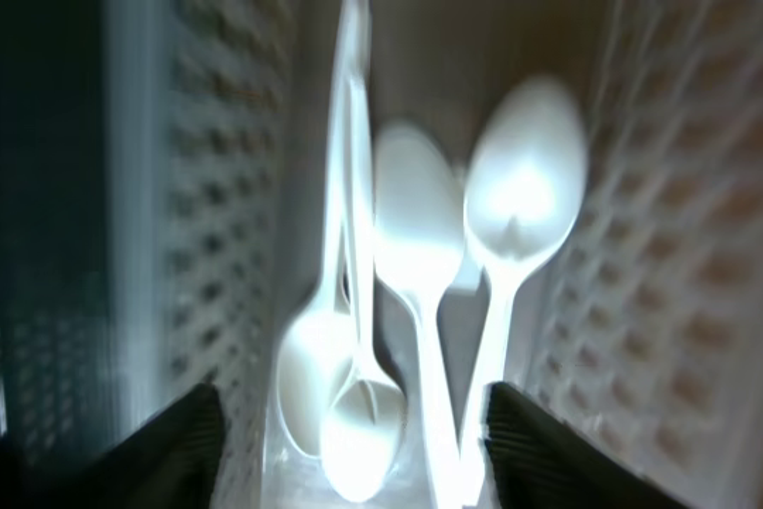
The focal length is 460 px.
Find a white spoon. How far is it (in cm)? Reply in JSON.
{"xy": [530, 160], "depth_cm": 15.8}
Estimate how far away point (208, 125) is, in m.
0.112
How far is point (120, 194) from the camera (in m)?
0.182
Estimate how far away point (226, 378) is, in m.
0.153
